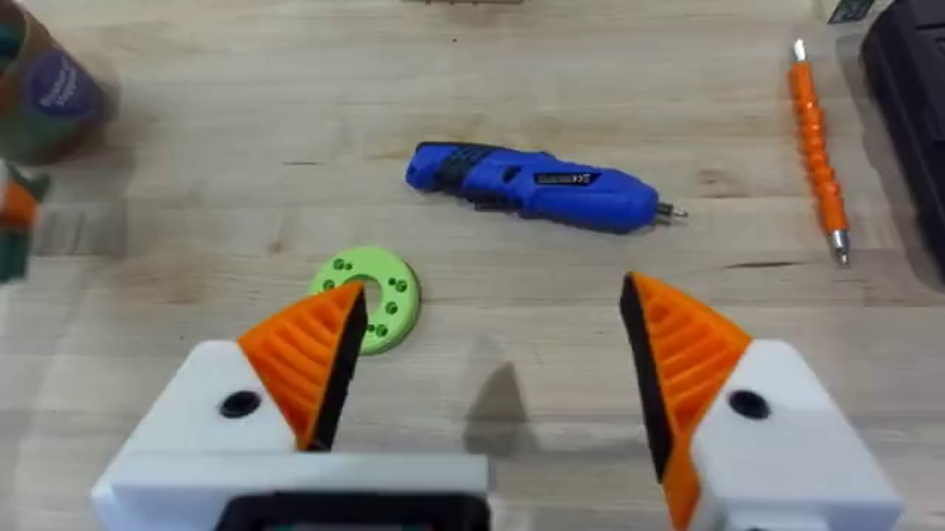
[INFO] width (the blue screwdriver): 5.0 cm
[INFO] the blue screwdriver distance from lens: 42.5 cm
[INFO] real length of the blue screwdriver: 23.1 cm
